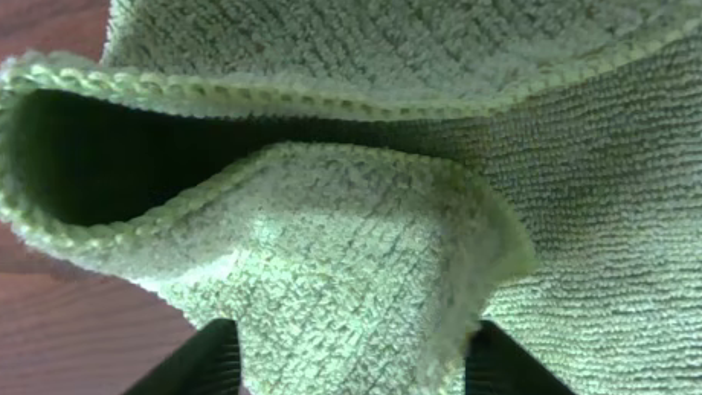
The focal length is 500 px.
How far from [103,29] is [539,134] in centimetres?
10.1

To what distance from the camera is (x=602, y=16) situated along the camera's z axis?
0.271ft

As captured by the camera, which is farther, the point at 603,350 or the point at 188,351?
the point at 603,350

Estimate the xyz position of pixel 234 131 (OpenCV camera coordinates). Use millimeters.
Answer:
(-26, -14, 108)

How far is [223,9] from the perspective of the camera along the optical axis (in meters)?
0.101

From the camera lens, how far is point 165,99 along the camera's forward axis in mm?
69

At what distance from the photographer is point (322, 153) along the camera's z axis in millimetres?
97

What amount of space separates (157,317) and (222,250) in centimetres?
4.6

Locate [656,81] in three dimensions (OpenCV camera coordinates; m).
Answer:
(0.055, -0.021, 0.087)

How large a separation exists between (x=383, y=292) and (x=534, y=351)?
37mm

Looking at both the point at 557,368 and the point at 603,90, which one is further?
the point at 557,368

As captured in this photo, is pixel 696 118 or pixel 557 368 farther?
pixel 557 368

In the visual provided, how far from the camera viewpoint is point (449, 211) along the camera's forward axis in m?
0.099

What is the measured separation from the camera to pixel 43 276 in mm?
148

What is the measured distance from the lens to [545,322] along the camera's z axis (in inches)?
4.28

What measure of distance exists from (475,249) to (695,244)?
0.041m

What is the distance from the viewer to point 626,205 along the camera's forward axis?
0.096 metres

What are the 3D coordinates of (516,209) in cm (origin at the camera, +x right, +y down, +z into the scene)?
(3.4, 0.2, 10.2)

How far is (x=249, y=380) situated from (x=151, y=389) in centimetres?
6.3

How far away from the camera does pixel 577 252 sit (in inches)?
4.01

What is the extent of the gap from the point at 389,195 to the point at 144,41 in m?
0.064
